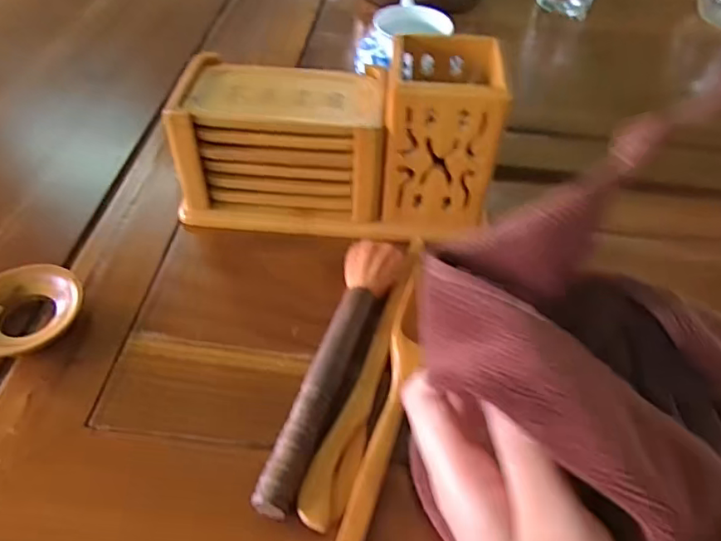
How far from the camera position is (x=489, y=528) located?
7.02 inches

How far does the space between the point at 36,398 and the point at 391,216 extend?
8.60 inches

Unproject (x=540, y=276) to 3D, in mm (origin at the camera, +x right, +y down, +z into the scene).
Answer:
(59, 2, 188)

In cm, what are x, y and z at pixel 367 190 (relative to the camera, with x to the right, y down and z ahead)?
(0.4, -4.8, 33.8)

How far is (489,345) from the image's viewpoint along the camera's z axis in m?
0.174

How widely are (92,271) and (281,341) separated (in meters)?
0.126

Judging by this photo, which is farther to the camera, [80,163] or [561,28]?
[561,28]

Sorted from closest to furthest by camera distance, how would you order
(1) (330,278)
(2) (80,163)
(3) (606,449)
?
1. (3) (606,449)
2. (1) (330,278)
3. (2) (80,163)

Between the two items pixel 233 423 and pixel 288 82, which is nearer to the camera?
pixel 233 423

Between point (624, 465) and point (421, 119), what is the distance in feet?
0.646

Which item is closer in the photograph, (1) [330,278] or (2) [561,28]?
(1) [330,278]

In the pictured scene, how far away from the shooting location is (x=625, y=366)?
0.662 ft

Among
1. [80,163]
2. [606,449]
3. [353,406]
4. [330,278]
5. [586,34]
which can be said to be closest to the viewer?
[606,449]

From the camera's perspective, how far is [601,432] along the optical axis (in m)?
0.168

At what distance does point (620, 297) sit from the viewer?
0.201 meters

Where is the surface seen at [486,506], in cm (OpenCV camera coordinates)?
(4.0, 7.5, 18.1)

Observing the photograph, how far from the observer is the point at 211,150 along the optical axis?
1.090ft

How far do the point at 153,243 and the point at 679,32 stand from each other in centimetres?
58.2

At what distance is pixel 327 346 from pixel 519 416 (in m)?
0.133

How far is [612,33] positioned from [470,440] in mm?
564

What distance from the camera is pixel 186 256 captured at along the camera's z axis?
0.350 m

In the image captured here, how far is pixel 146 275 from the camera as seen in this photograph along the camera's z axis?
1.110 ft

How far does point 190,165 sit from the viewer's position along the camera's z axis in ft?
1.093
